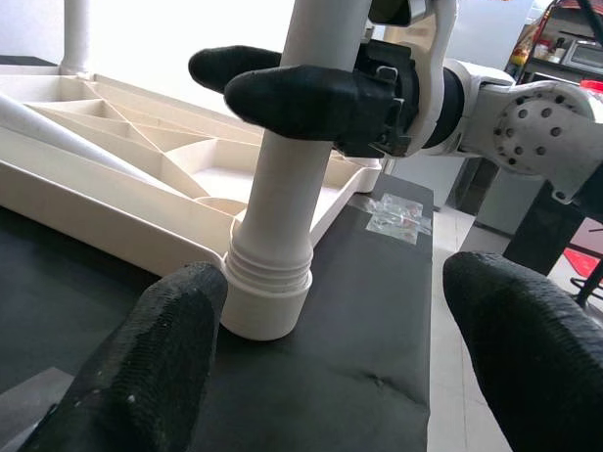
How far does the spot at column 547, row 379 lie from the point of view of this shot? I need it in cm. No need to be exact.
6 centimetres
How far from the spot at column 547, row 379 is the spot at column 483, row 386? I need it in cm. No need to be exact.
2 centimetres
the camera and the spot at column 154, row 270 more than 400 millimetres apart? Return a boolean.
False
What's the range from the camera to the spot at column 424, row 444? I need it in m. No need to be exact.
0.21 metres
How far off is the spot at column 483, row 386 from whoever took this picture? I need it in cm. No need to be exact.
8 centimetres
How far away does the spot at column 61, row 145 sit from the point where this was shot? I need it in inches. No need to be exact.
13 inches
